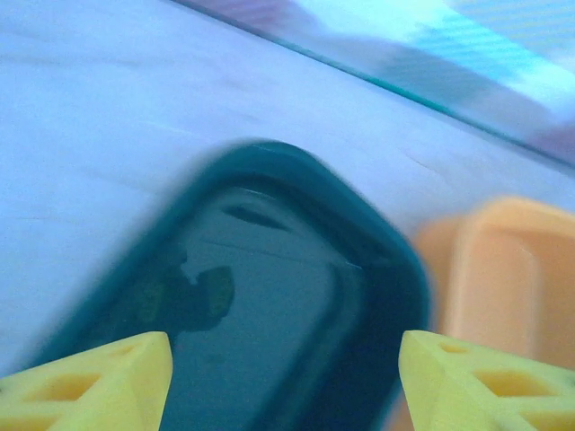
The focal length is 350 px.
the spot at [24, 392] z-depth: 62 millimetres
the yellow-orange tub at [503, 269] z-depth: 302 millimetres
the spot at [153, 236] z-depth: 220 millimetres
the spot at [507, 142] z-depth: 327 millimetres
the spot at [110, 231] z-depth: 214 millimetres
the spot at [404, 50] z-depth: 254 millimetres
